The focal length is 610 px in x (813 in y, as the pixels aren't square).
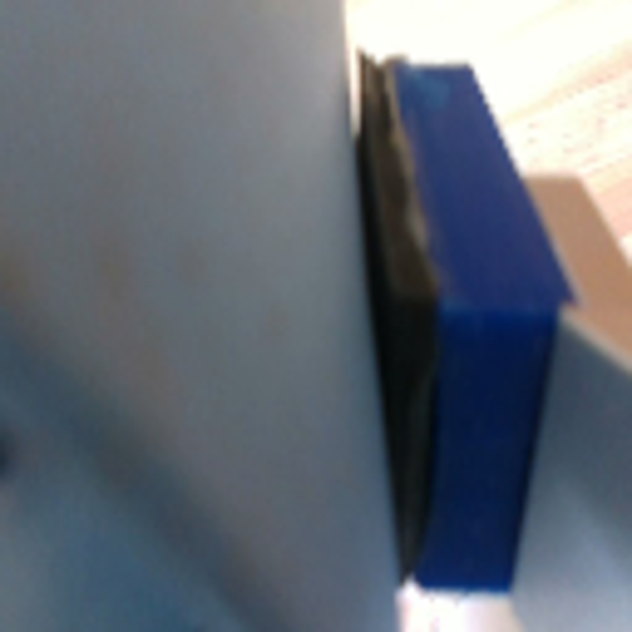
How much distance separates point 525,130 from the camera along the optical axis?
1.070ft

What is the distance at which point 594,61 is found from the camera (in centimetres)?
31.1

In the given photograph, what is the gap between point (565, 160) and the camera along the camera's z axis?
13.06 inches

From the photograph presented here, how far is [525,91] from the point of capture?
31.8 centimetres

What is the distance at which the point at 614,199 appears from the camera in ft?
1.114

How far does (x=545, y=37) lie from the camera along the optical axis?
307mm

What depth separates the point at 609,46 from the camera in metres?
0.308

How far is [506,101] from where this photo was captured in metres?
0.320
